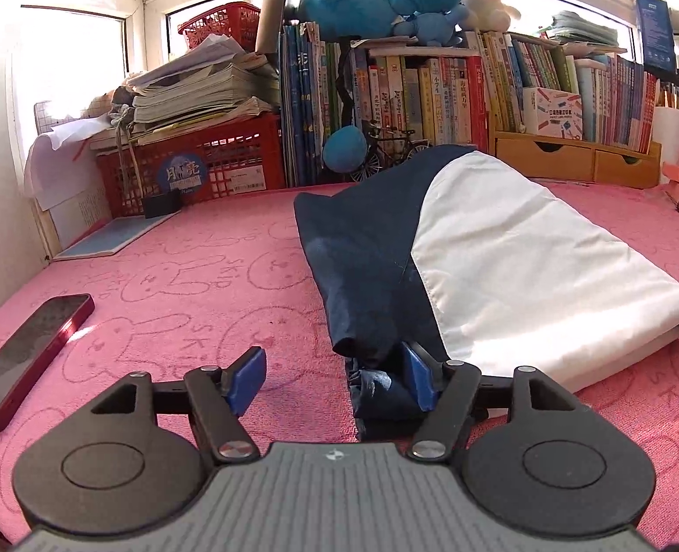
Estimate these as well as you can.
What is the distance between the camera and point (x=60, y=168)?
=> 39.3 centimetres
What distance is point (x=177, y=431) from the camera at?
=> 13.1 centimetres
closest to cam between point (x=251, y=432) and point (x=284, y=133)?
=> point (x=251, y=432)
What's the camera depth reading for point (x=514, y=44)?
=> 46.3 centimetres
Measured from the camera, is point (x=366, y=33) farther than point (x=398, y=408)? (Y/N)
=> Y
